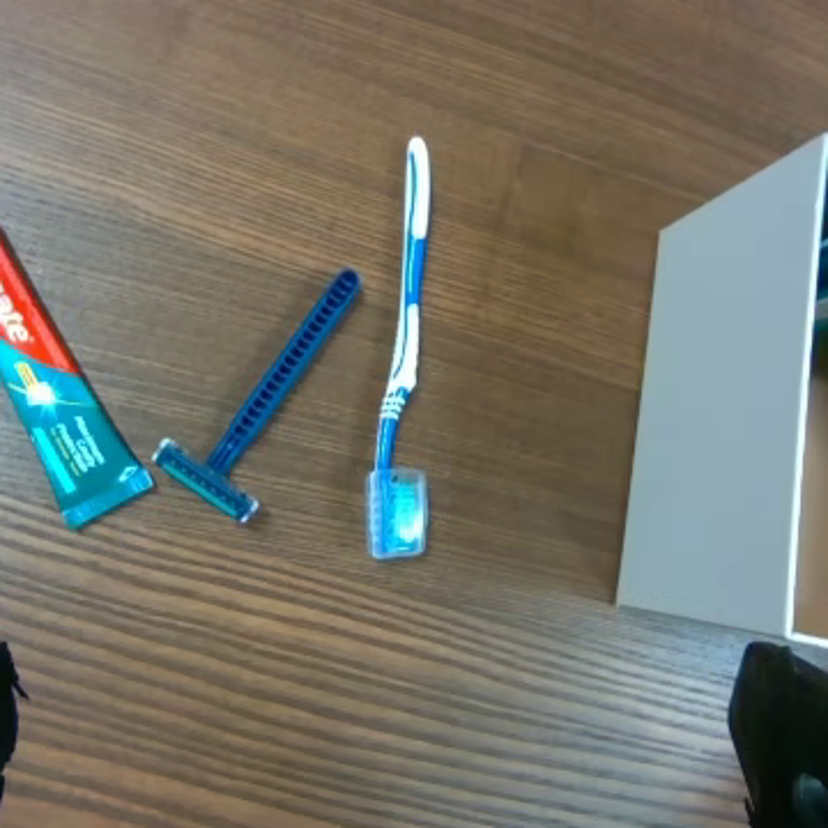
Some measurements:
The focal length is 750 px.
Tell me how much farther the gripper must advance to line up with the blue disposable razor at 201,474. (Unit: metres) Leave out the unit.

0.18

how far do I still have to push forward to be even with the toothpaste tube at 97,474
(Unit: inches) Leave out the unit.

7

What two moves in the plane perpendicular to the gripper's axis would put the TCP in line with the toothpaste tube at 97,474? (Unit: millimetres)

left 106, then down 72

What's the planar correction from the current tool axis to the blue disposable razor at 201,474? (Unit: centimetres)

left 7, then down 8

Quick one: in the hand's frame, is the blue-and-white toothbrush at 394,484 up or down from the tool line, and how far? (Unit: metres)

down 0.09

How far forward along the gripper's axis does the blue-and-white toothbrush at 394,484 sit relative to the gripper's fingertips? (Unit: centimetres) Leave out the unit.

20

